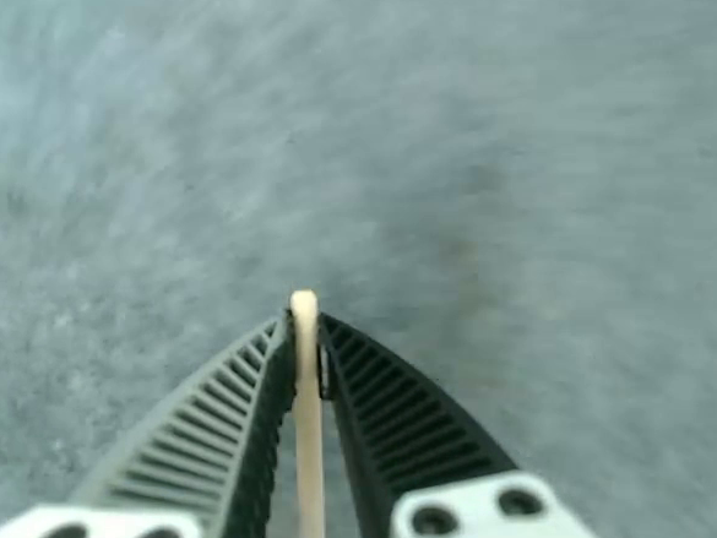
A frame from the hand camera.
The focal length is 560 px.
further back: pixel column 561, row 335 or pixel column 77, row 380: pixel column 561, row 335
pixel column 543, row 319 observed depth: 18.9 centimetres
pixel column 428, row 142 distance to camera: 16.0 centimetres
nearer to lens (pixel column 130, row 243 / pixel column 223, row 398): pixel column 223, row 398
